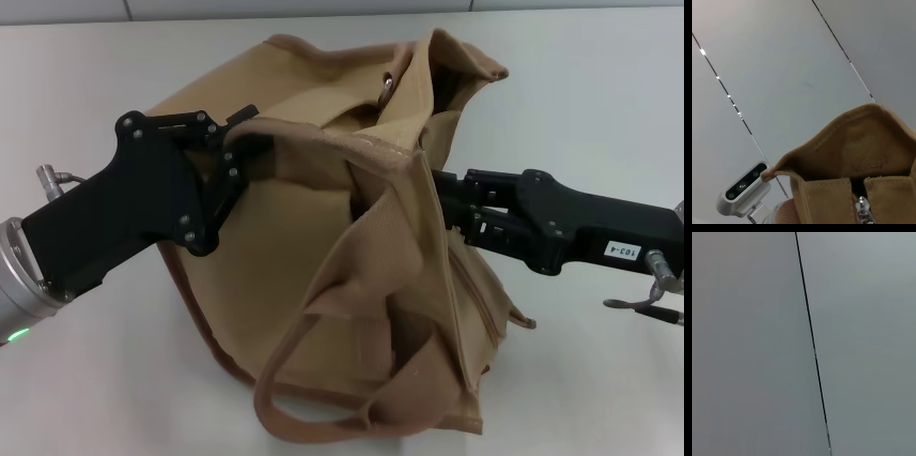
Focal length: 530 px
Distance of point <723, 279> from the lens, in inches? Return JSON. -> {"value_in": 31.6}
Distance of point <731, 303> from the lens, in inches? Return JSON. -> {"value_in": 31.6}
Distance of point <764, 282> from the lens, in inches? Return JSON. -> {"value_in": 35.7}
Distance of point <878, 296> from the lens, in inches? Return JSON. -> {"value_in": 37.2}
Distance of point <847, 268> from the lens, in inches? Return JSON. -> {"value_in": 39.0}
